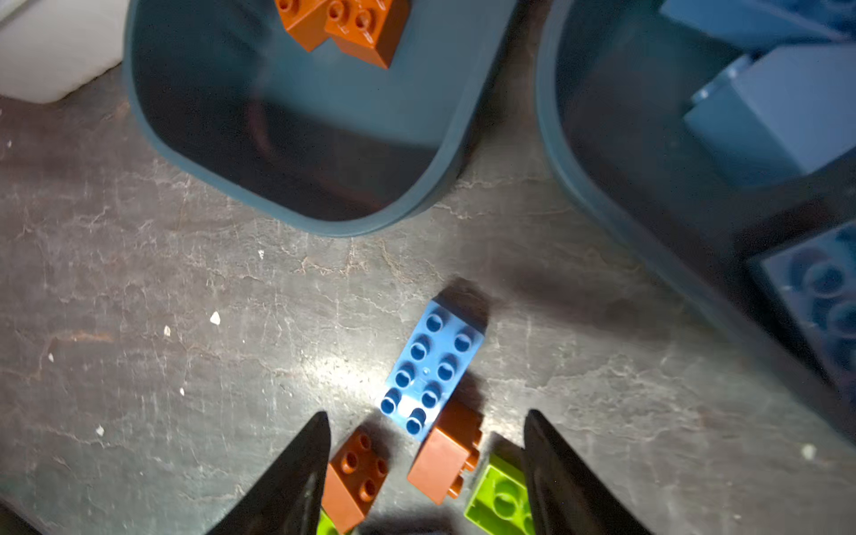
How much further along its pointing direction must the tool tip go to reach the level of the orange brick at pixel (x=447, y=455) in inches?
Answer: 0.9
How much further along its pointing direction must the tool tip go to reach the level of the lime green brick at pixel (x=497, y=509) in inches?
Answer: 0.8
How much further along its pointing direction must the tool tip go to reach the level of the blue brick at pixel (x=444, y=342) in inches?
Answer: 2.1
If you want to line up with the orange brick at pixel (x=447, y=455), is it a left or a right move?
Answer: right
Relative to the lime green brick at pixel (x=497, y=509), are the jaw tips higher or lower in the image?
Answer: higher
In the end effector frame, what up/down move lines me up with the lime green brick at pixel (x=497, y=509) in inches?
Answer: down by 3.5
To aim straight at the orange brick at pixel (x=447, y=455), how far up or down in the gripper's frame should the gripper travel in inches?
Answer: down by 2.0
